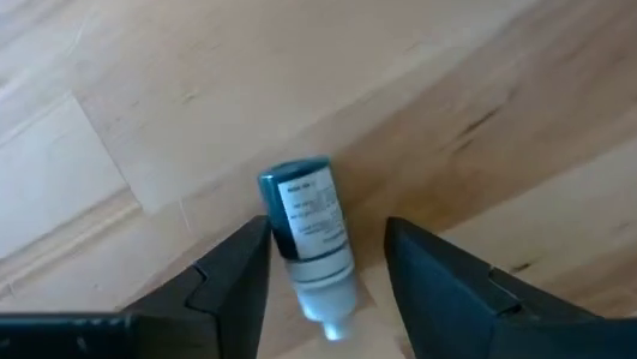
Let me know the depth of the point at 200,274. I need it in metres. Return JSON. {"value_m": 0.070}
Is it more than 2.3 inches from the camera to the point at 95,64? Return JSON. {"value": true}
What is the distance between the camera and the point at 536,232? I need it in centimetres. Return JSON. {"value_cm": 10.8}
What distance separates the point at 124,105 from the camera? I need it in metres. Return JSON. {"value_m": 0.107}
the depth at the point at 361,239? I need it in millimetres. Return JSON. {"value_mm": 110}
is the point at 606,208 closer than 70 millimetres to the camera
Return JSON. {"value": false}
